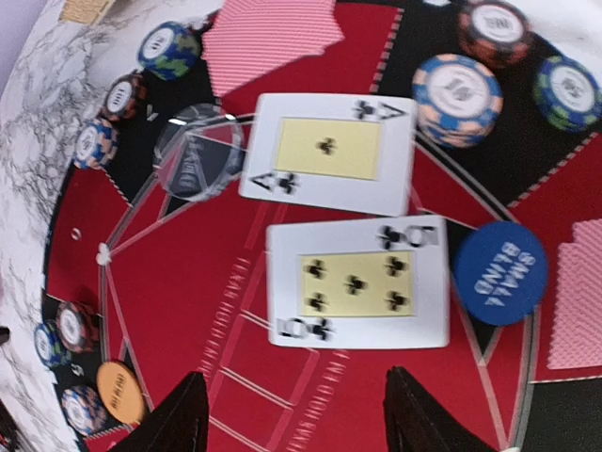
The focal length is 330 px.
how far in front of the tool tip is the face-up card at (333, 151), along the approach 103 millimetres
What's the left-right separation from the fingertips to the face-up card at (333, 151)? right 20 millimetres
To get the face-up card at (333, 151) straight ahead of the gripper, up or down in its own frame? up
